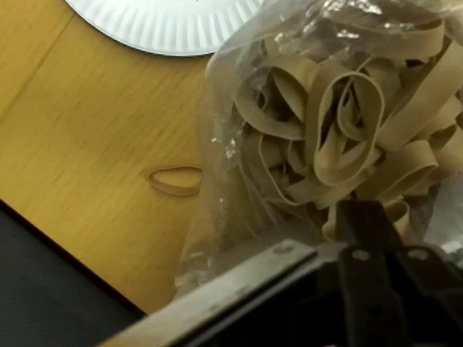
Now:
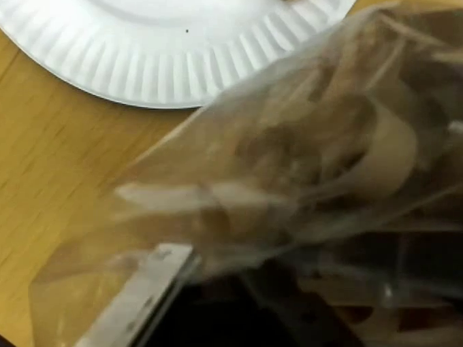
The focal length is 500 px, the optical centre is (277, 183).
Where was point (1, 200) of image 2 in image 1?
[56, 129]
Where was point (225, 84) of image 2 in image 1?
[224, 37]
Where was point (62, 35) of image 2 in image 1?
[107, 3]
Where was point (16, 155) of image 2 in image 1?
[69, 94]
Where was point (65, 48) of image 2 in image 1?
[108, 12]
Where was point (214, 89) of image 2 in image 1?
[216, 41]
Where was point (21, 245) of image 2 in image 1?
[70, 165]
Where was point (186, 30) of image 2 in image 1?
out of view
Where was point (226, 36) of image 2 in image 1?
[225, 2]
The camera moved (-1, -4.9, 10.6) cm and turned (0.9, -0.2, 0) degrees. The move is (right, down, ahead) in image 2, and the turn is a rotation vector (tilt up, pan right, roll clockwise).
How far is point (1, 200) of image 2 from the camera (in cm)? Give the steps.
Match in image 1: (56, 129)
Lens distortion: small
Without the rotation = (56, 129) rotated by (-0.9, 0.2, 0) degrees = (58, 137)
Disparity in y = 137 - 200 = -63 px
Pixels from centre = 137 - 183 = -46 px
Depth = (focal length · move down - pixels from centre · move ahead) / disparity = (500 · (-4.9) - (-46) · 10.6) / (-63) = (-2450 - (-487.6)) / (-63) = -1962.4 / (-63) = 31.1 cm
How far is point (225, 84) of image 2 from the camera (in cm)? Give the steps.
Match in image 1: (224, 37)
Lens distortion: small
Without the rotation = (224, 37) rotated by (-0.9, 0.2, 0) degrees = (226, 46)
Disparity in y = 46 - 84 = -38 px
Pixels from centre = 46 - 183 = -137 px
Depth = (focal length · move down - pixels from centre · move ahead) / disparity = (500 · (-4.9) - (-137) · 10.6) / (-38) = (-2450 - (-1452.2)) / (-38) = -997.8 / (-38) = 26.3 cm
